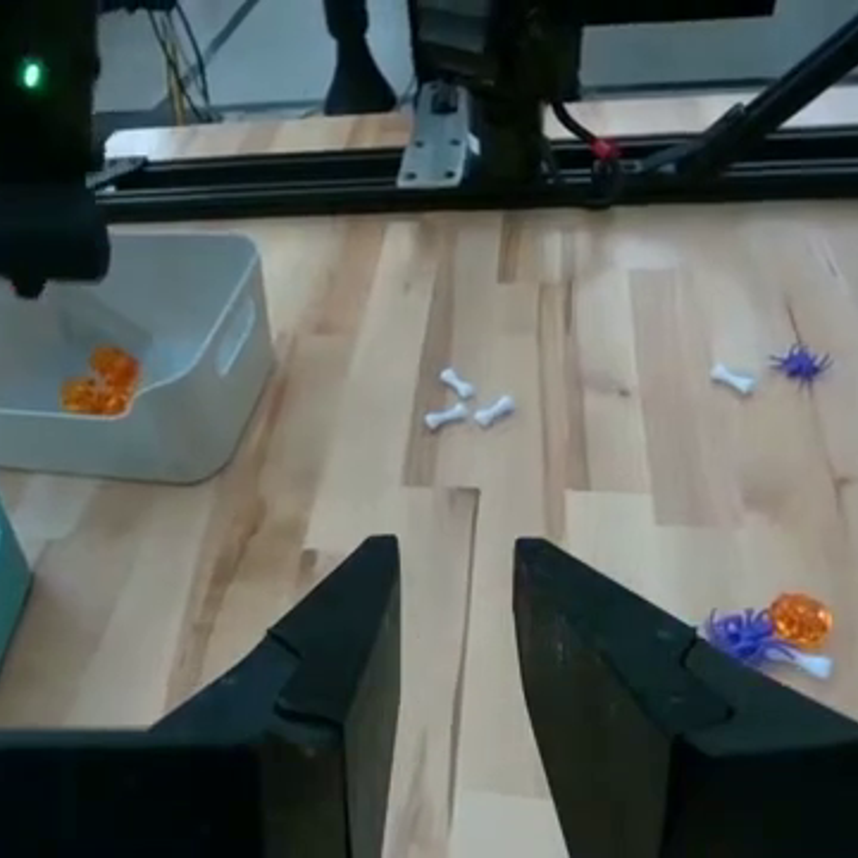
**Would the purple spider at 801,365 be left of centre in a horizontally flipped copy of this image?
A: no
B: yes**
B: yes

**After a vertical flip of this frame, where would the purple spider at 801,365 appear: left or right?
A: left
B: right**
B: right

